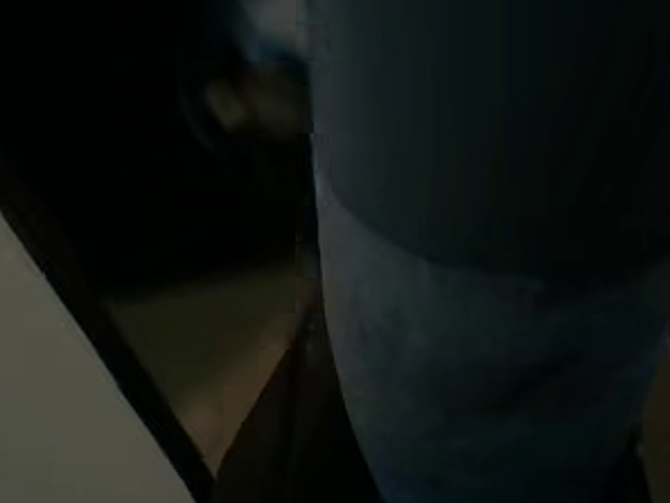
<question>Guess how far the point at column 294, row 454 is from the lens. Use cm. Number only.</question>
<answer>7.0</answer>
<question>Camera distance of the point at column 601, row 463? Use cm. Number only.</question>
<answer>7.0</answer>
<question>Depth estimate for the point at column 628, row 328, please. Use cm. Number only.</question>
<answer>5.9</answer>
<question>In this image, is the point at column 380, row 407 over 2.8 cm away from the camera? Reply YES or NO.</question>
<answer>YES</answer>
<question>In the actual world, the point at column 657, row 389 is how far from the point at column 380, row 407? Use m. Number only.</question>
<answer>0.024</answer>
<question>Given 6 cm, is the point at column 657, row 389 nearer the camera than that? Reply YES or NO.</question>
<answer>NO</answer>
